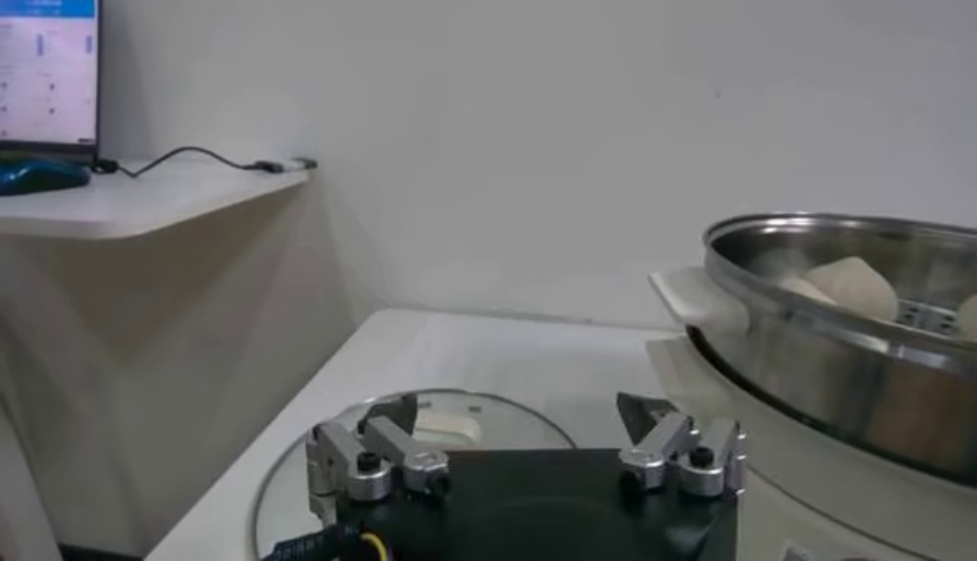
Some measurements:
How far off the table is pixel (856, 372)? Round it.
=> ~8 in
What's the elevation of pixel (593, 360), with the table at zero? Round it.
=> ~0 in
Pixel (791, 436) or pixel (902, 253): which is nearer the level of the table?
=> Pixel (791, 436)
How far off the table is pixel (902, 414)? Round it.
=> ~7 in
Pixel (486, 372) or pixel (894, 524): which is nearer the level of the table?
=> Pixel (486, 372)
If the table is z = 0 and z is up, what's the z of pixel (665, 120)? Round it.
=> ~11 in
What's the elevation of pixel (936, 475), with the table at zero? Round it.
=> ~6 in
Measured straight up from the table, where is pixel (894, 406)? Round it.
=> ~7 in
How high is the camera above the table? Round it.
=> ~13 in
